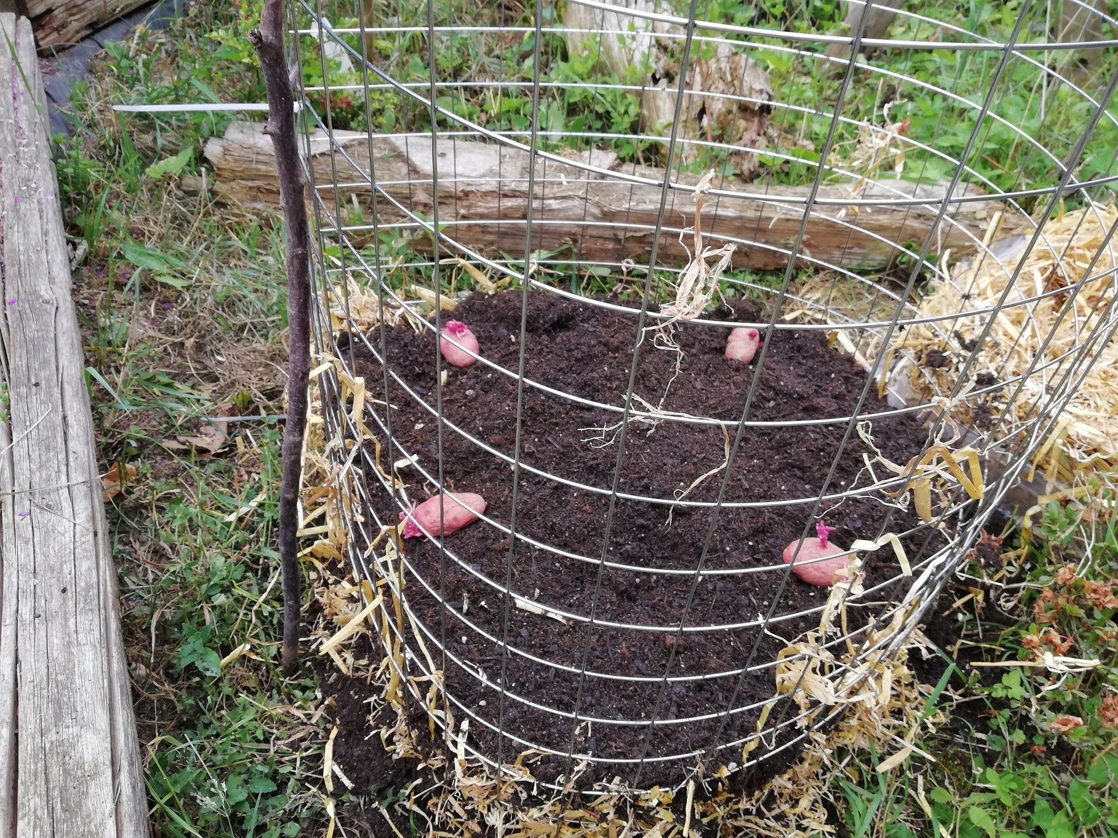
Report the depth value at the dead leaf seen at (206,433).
Roughly 49.1in.
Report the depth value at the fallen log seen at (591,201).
Roughly 57.3in.
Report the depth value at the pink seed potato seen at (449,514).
Roughly 40.4in.
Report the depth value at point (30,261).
Roughly 47.6in.
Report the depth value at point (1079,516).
Roughly 44.7in.
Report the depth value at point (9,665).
Roughly 35.9in.
